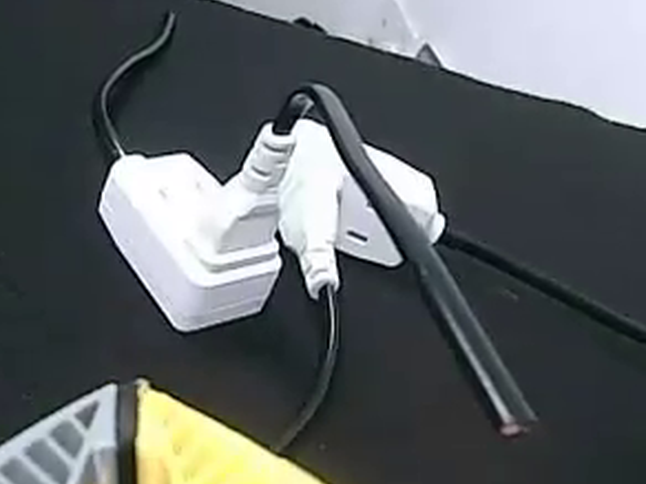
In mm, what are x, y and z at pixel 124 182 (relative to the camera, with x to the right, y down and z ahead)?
(-52, -16, 262)

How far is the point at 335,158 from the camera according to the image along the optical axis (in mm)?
299

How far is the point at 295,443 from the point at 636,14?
106.2cm

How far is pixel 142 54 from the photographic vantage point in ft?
1.12

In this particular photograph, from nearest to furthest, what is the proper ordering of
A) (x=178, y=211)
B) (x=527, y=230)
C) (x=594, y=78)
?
1. (x=178, y=211)
2. (x=527, y=230)
3. (x=594, y=78)

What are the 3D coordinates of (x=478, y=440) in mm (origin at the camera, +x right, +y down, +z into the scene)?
(40, 52, 272)

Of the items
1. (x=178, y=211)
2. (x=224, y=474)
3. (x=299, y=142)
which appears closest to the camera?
(x=224, y=474)

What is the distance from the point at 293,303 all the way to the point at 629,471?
0.10 meters

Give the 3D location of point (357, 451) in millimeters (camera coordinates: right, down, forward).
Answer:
(8, 51, 249)

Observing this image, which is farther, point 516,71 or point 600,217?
point 516,71

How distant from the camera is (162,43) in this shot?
1.179 feet

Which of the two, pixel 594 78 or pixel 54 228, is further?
pixel 594 78

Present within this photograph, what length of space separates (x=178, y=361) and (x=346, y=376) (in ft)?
0.16

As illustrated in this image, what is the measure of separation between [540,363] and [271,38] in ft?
0.57

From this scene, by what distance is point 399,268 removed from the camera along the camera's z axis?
317 mm

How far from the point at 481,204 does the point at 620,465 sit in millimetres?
114

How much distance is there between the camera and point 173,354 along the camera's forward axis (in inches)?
9.62

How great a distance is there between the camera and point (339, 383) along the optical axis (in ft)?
0.87

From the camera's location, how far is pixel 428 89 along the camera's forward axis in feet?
1.43

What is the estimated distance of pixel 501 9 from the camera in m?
1.42

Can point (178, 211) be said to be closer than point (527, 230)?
Yes

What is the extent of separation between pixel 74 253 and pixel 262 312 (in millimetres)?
53

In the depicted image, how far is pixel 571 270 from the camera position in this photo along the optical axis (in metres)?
0.36
